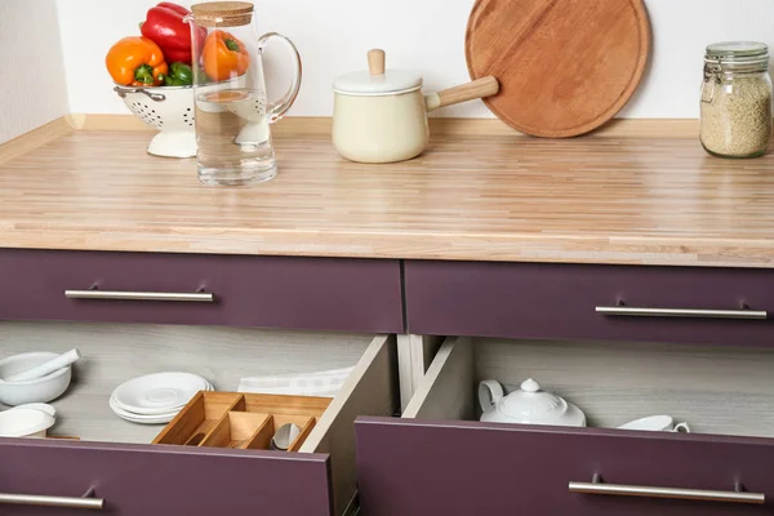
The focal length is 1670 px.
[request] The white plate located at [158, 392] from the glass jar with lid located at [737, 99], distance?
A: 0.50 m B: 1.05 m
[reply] B: 1.05 m
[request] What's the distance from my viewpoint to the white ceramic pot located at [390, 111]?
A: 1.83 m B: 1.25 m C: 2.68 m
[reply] C: 2.68 m
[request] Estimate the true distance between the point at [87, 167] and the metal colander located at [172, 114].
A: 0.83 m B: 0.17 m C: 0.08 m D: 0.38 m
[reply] B: 0.17 m
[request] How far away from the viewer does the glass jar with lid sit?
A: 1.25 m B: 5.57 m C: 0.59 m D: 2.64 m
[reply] D: 2.64 m
